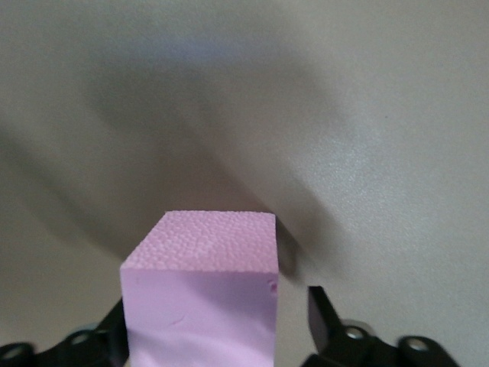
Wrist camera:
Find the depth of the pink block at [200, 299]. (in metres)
0.109 metres
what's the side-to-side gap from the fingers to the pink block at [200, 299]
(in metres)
0.007 metres to the left
